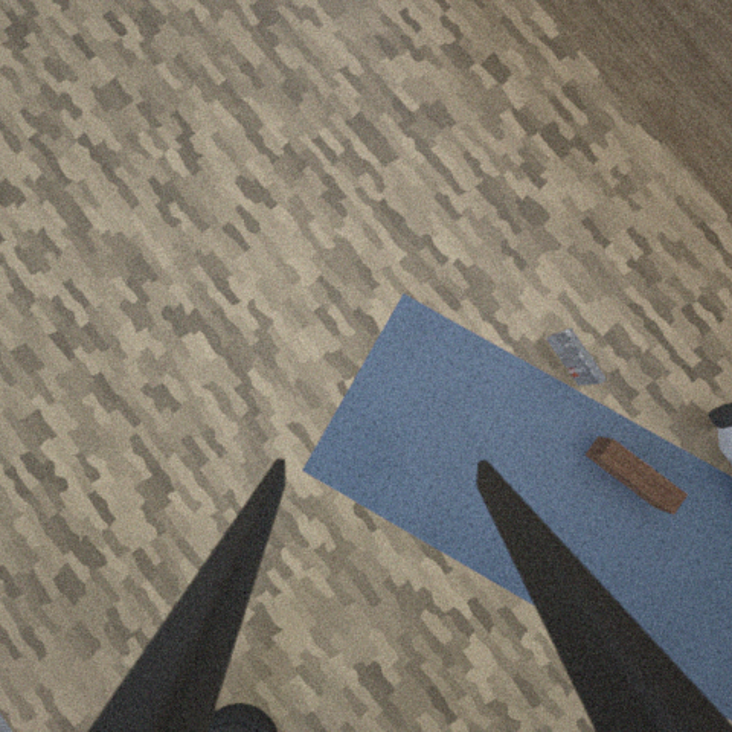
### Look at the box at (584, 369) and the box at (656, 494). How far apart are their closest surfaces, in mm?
60 mm.

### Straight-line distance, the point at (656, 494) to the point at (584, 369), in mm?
147 mm.

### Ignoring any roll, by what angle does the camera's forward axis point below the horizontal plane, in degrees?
85 deg.

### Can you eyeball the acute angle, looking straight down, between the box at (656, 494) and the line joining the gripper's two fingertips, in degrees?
37 deg.

